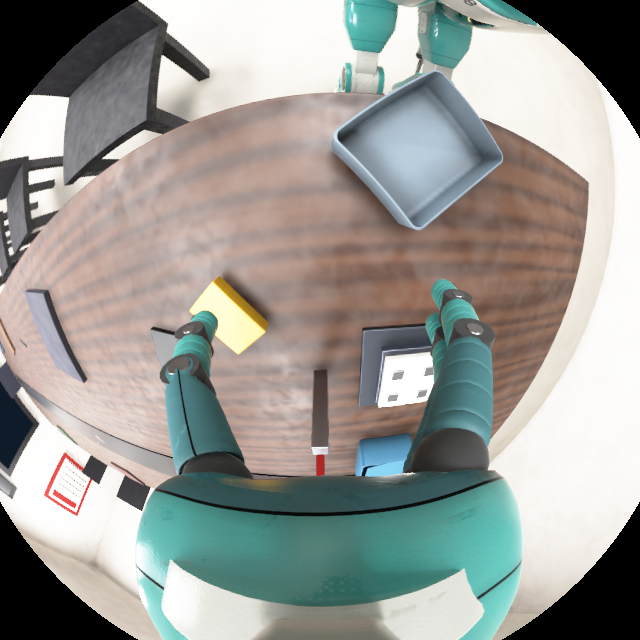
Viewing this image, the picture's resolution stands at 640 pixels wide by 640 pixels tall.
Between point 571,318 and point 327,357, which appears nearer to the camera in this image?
point 327,357

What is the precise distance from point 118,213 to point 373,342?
414 millimetres

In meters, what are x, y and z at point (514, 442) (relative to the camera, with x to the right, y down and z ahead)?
(3.247, 2.045, 2.271)

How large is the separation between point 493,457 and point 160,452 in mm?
4757

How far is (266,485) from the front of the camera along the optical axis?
3.2 cm

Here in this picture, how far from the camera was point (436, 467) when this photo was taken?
0.033 meters

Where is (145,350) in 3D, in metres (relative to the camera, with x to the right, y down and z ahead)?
(-0.321, 0.056, 0.317)

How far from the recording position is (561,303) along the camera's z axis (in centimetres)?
26.1

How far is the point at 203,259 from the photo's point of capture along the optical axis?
0.240 m

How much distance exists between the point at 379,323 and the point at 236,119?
0.306 meters

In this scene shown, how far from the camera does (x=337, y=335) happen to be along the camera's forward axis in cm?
29.5

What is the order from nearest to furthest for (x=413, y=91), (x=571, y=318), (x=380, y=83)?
1. (x=413, y=91)
2. (x=380, y=83)
3. (x=571, y=318)

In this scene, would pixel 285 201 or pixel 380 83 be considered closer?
pixel 285 201

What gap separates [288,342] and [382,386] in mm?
147

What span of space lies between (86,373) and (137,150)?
0.632m

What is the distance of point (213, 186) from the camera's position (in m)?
0.197

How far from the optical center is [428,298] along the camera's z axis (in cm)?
26.6

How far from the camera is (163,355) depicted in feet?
1.010

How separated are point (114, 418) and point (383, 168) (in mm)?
998

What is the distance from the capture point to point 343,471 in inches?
21.30

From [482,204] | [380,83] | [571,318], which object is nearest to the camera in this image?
[482,204]

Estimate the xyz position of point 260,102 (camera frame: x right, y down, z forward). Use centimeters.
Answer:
(-6.3, -23.1, 14.8)

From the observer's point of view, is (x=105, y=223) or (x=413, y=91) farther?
(x=105, y=223)
